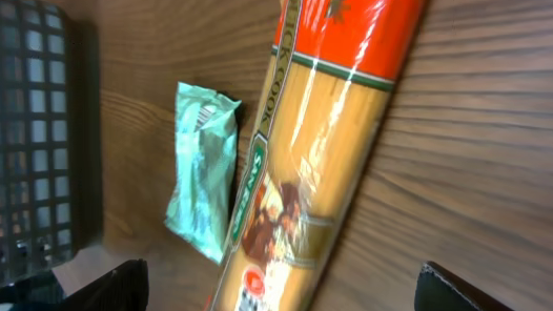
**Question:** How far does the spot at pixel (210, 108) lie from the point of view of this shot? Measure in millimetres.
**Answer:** 252 millimeters

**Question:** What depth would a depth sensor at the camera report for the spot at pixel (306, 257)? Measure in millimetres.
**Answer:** 193 millimeters

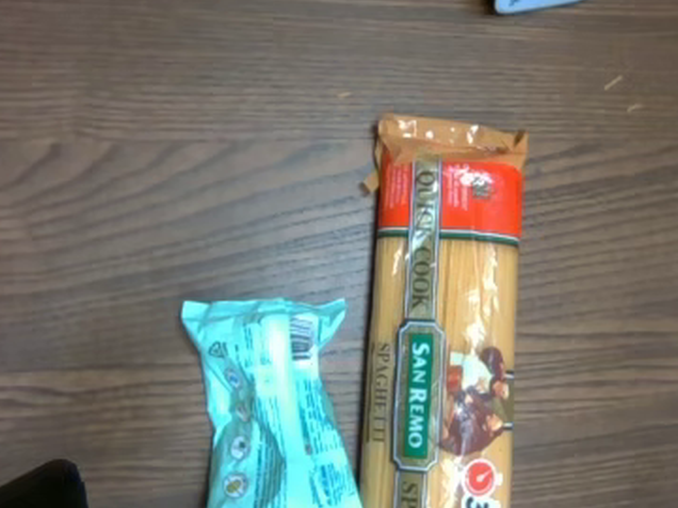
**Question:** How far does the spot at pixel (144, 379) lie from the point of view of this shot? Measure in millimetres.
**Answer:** 333 millimeters

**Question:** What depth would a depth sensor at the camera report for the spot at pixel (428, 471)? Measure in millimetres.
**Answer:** 311 millimeters

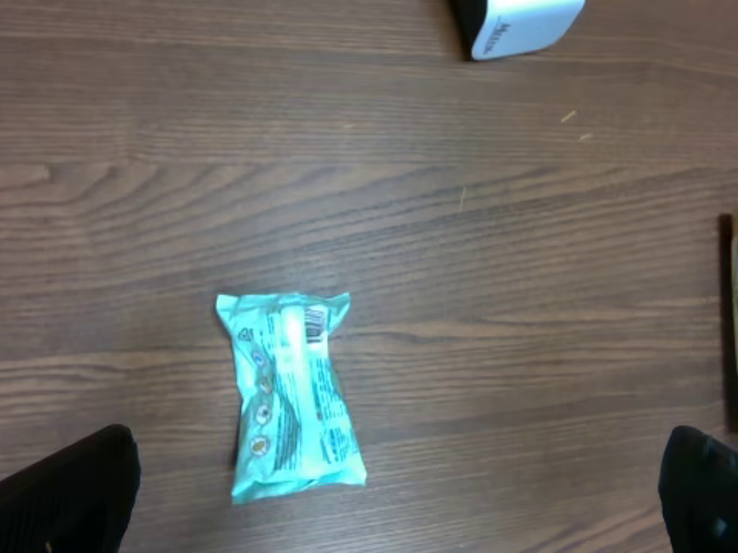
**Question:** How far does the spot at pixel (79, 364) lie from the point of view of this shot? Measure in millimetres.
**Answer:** 317 millimeters

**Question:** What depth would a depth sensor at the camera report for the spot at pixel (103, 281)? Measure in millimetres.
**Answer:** 326 millimeters

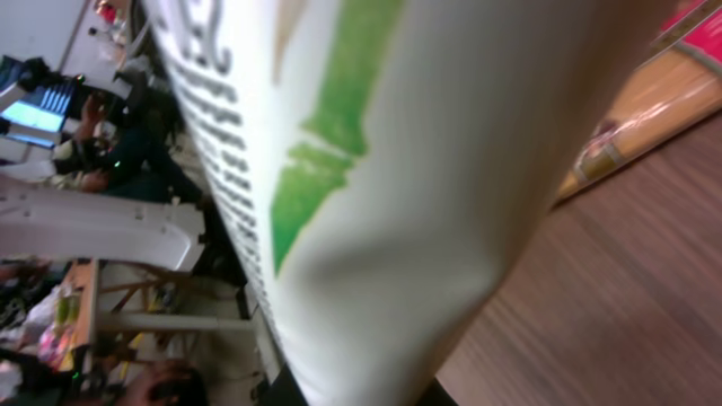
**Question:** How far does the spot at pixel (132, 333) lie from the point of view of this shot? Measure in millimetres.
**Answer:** 944 millimeters

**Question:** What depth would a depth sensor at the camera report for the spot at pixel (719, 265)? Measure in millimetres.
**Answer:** 245 millimeters

